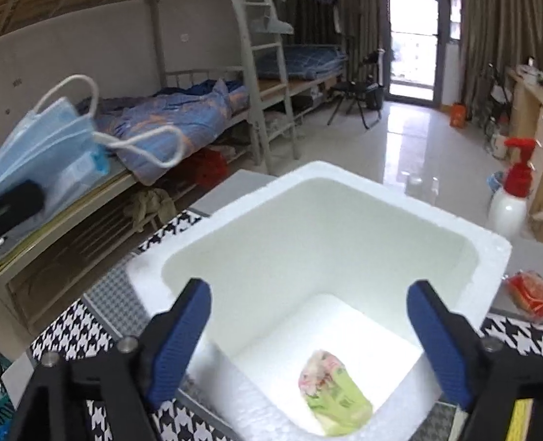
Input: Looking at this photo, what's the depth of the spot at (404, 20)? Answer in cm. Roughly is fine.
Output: Around 279 cm.
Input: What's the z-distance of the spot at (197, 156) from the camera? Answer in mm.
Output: Close to 1877 mm.
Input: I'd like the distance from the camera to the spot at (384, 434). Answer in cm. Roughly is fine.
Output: Maybe 8 cm.
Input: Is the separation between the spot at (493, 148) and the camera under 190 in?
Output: yes
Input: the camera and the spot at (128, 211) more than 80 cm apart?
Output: yes
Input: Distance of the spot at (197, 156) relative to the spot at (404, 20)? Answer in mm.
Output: 3015 mm or so.
